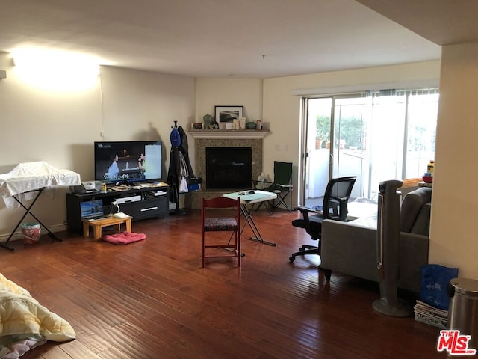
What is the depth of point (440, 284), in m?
2.873
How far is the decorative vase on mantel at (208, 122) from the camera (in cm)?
719.1
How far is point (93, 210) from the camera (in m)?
5.426
